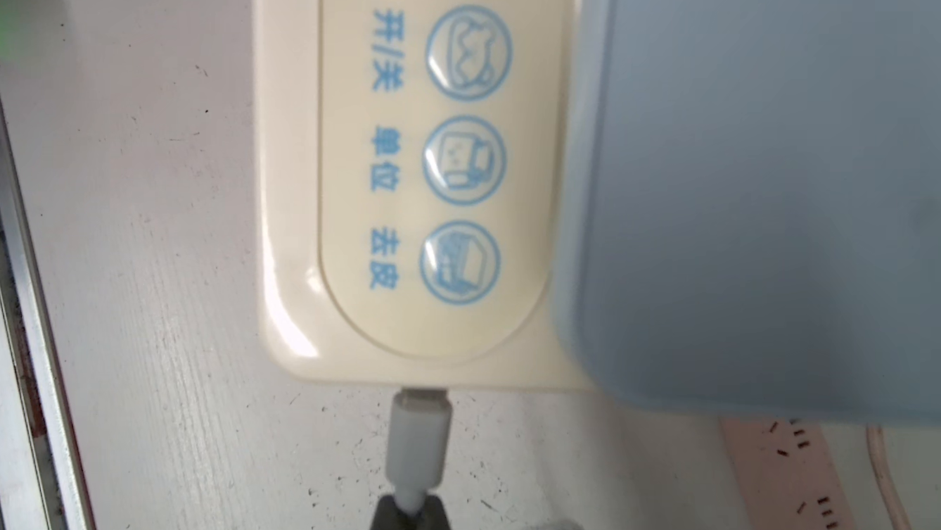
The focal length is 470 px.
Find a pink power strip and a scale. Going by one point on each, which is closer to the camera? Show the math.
Pink power strip: pixel (810, 512), depth ≈ 26.7 cm
Scale: pixel (427, 122), depth ≈ 7.5 cm
Compare the depths: 7.5 < 26.7
Answer: scale
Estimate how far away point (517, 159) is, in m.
0.07
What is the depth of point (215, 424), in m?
0.27
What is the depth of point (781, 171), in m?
0.06
